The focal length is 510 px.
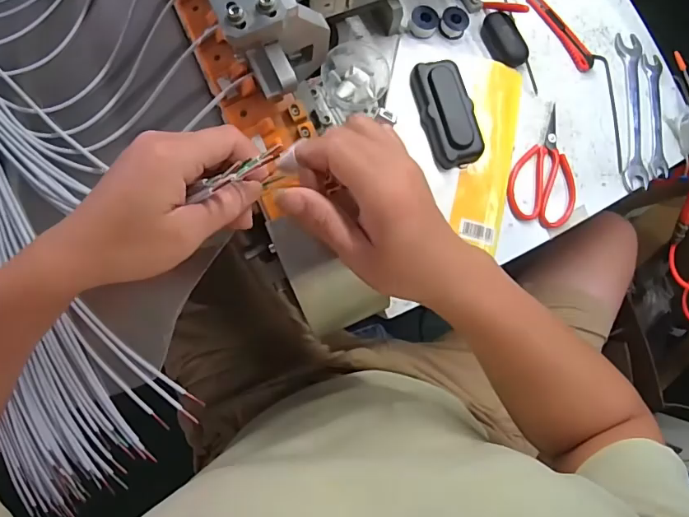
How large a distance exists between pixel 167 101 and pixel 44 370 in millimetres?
229

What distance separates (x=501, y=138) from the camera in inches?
19.68

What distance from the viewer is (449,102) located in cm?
46.9

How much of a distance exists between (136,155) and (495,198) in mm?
362

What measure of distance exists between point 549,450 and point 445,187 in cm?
26.3

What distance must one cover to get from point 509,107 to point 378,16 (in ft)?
0.550

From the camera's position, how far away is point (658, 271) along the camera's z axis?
996 millimetres

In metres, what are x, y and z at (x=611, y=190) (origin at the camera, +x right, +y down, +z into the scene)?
(0.306, -0.068, 0.514)

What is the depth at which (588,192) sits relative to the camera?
1.678 feet

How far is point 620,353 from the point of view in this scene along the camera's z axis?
35.34 inches

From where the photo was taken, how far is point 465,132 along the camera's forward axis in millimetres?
468

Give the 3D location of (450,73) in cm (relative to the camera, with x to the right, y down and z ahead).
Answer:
(10.9, -17.9, 47.1)

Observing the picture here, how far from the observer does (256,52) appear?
0.321m

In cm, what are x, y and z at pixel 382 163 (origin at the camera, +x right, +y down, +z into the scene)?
(2.3, -5.5, 29.1)

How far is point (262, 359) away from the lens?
54.9 centimetres

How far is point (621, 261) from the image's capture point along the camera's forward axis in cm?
62.1
